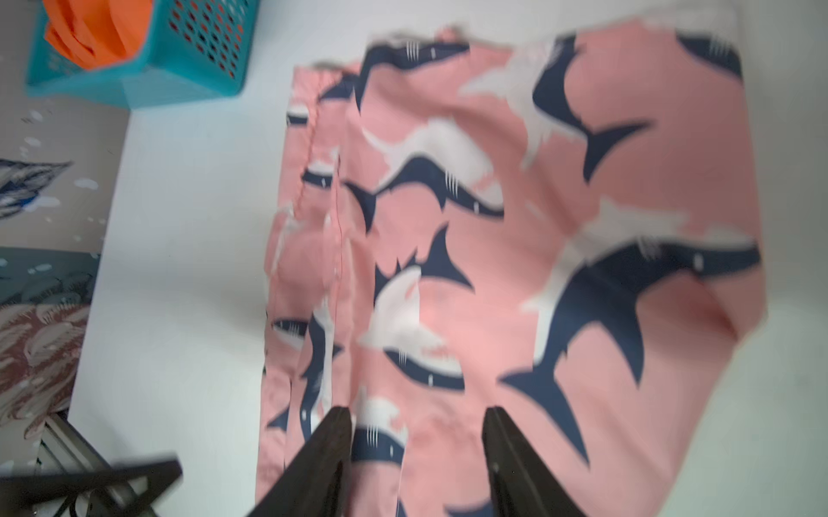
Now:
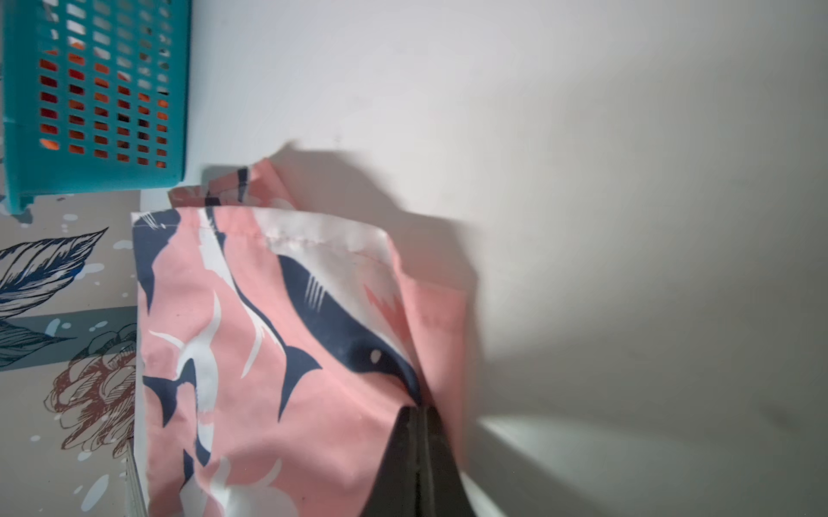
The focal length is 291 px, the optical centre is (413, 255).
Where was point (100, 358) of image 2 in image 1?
[33, 308]
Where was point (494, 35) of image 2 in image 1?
out of view
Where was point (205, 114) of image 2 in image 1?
[283, 42]
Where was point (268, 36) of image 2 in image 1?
out of view
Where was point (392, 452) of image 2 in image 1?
on the gripper
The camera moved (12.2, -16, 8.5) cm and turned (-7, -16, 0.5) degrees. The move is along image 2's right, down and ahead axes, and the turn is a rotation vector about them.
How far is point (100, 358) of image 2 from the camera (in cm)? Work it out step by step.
In image 1: (33, 308)
Lens distortion: small
Corrected for the turn = (33, 308) rotated by (7, 16, -0.5) degrees = (200, 266)
Shift in x = 200 - 100 = 100 px
Pixels from centre = 200 - 413 = -213 px
Depth = (focal length * move right - pixels from centre * move ahead) / shift = (291 * 12.2 - (-213) * 8.5) / 100 = (3550.2 - (-1810.5)) / 100 = 5360.7 / 100 = 53.6 cm
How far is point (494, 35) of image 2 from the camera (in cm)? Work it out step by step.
In image 1: out of view, so can't triangulate
Depth by eye ≈ 7.9 cm
